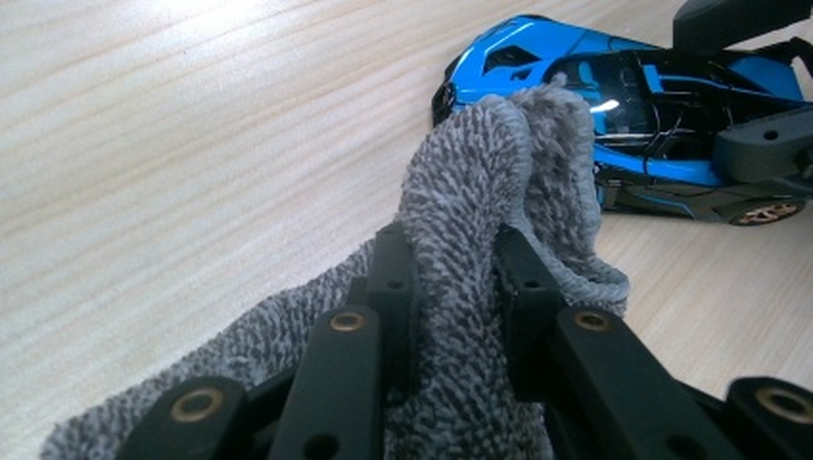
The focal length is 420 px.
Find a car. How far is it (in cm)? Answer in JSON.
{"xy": [681, 102], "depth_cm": 13.0}
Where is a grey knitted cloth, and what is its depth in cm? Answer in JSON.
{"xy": [501, 167], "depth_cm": 8.1}
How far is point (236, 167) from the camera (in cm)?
12.8
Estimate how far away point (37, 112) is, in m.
0.122
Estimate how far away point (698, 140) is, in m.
0.131
